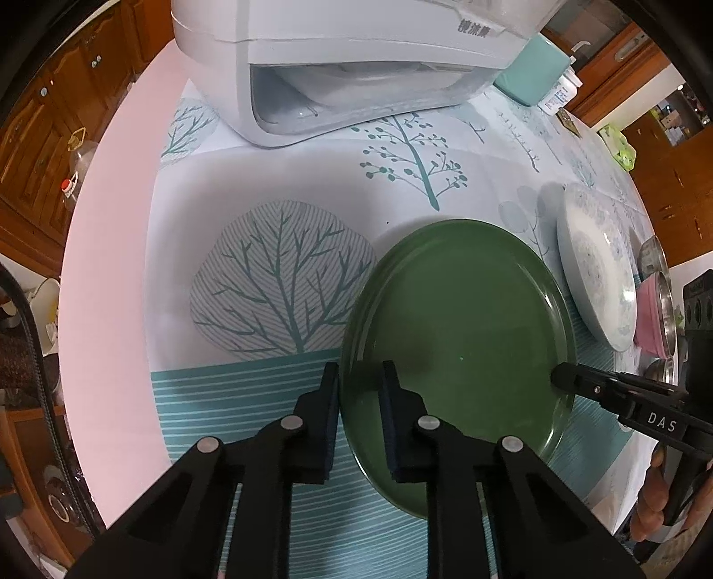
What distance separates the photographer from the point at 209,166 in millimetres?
133

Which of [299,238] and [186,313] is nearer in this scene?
[186,313]

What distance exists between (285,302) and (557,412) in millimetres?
195

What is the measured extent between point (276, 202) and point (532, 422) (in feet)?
0.685

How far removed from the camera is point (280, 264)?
0.432ft

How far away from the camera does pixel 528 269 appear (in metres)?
0.159

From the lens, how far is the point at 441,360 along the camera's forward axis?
0.136 metres

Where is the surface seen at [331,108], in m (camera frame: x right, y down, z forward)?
(-0.014, -0.120, 0.139)

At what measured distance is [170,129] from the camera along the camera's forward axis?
0.428ft

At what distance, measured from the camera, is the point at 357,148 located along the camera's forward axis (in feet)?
0.523

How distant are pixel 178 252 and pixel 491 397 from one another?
0.627 feet

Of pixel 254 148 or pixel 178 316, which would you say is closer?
pixel 178 316

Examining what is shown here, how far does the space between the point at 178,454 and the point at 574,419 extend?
0.284 meters

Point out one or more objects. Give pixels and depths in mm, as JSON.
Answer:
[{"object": "green plate", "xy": [464, 339], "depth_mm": 141}, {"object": "tree-printed cloth", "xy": [276, 285], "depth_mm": 129}]

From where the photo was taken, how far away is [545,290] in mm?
160

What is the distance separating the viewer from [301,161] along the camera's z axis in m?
0.147

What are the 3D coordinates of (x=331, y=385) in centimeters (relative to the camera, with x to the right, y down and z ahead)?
(-0.9, 3.2, 10.0)
